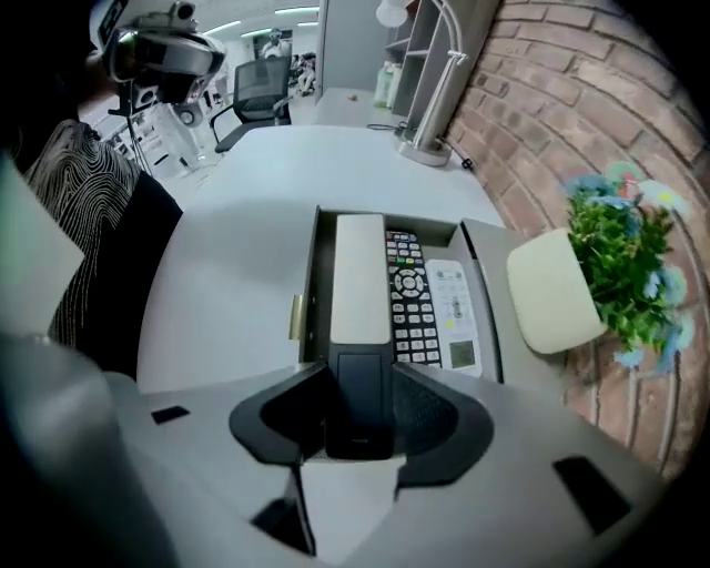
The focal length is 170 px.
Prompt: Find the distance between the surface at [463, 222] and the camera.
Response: 18.6 cm

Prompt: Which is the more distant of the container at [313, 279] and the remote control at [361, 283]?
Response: The container

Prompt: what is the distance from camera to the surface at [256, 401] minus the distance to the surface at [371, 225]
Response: -7.3 cm

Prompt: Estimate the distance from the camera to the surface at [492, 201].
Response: 29.9 cm

